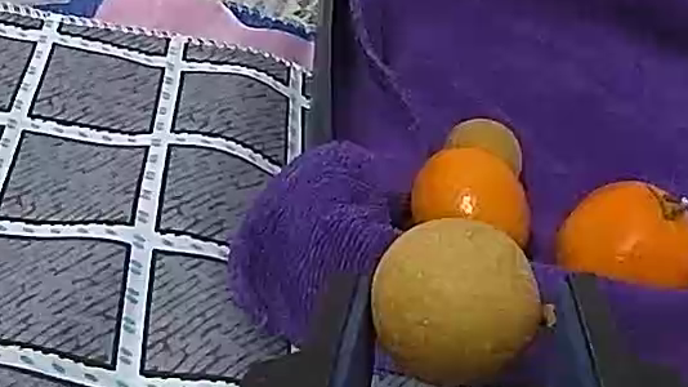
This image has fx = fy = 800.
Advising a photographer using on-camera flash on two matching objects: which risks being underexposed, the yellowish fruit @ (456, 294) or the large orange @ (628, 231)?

the large orange

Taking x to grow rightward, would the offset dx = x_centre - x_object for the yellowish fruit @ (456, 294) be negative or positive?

negative

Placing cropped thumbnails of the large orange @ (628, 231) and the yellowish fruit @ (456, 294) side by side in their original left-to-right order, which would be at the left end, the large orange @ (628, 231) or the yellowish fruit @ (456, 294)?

the yellowish fruit

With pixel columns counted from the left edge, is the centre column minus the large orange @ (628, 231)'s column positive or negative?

negative

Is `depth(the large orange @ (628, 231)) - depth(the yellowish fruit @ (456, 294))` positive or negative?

positive

